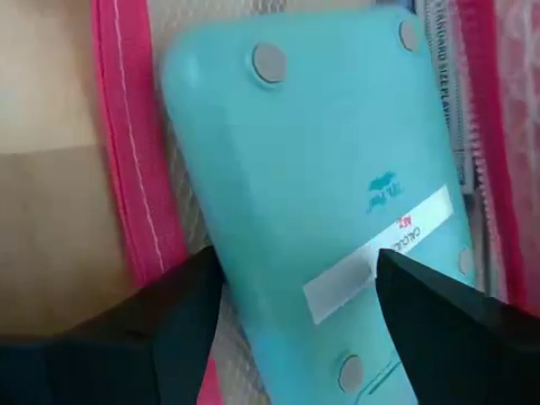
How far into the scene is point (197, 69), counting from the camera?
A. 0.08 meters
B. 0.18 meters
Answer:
A. 0.08 meters
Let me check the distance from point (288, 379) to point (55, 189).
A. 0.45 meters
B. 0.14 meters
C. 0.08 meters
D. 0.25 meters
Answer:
C. 0.08 meters
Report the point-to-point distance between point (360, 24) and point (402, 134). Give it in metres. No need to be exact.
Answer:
0.04 meters.
